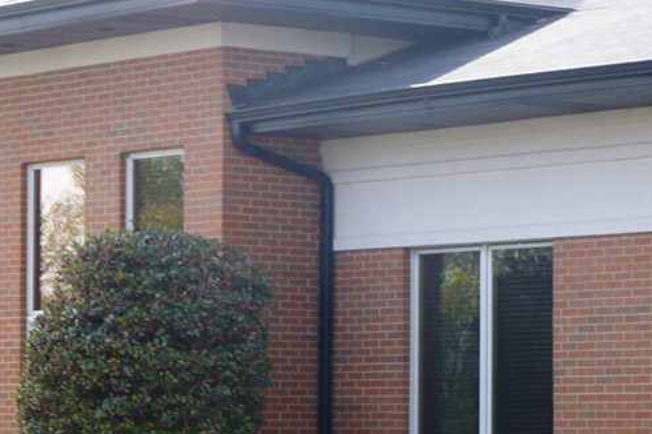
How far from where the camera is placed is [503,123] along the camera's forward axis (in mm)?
18636

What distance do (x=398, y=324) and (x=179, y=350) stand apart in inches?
104

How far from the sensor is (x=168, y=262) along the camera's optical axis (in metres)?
17.8

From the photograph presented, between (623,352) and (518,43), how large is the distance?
133 inches

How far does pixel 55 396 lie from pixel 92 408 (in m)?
0.36

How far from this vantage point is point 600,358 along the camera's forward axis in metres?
17.8

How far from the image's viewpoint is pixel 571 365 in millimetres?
17993

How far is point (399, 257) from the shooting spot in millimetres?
19476

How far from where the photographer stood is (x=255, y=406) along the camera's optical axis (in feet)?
59.9

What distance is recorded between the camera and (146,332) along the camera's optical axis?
17636mm

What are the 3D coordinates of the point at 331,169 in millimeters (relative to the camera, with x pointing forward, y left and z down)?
(20046, -51, -456)

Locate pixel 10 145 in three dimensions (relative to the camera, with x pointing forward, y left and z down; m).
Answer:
(21.26, 3.22, -0.73)

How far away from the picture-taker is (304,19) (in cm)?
1975

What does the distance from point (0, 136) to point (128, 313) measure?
450 cm

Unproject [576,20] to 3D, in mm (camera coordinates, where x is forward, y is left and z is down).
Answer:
(19918, -2397, -1880)

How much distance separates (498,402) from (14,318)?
17.3ft

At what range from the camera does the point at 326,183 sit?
19.9m

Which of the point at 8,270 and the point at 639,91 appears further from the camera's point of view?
the point at 8,270

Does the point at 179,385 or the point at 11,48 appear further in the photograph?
the point at 11,48

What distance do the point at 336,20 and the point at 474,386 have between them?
3748 millimetres
